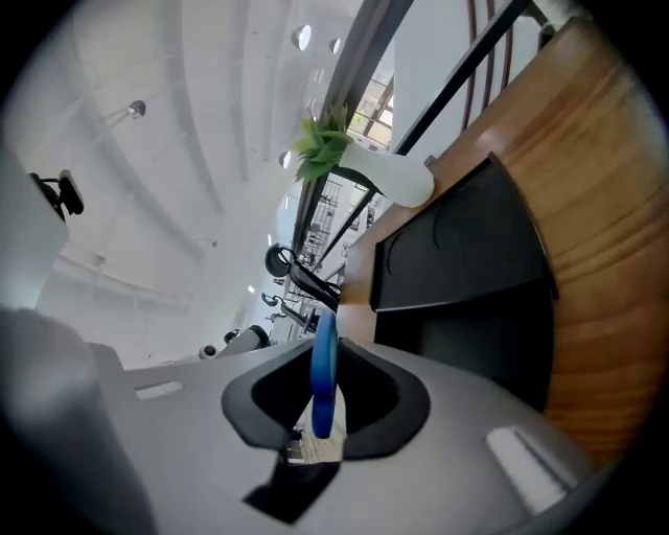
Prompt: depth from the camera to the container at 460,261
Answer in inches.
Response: 5.6 in

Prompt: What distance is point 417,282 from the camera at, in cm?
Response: 19.9 cm

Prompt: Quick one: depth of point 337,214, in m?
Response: 6.044 m

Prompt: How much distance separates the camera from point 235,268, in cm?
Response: 475.6 cm

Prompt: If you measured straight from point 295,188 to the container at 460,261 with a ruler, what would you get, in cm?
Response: 613.6 cm

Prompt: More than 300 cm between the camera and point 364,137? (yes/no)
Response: yes

